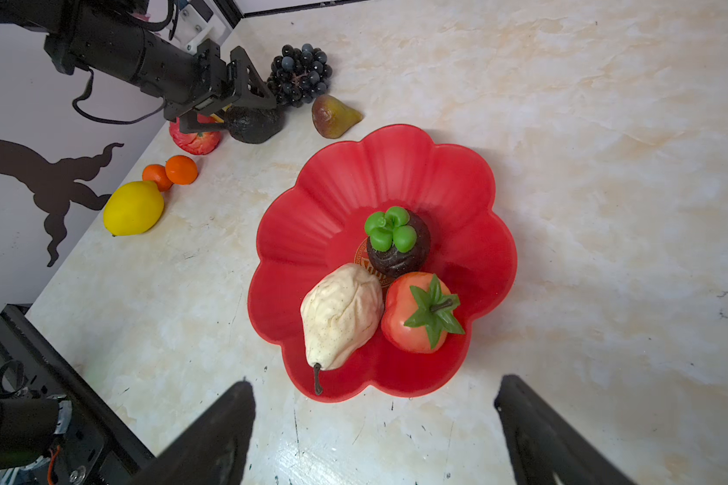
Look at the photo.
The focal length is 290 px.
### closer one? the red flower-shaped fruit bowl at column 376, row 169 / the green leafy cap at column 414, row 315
the green leafy cap

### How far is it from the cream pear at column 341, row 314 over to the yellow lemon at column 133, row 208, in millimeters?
401 mm

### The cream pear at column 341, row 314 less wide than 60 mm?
no

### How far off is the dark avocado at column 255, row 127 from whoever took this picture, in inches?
17.5 in

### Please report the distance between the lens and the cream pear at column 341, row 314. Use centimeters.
23.4 cm

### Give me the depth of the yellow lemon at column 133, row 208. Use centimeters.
43.5 cm

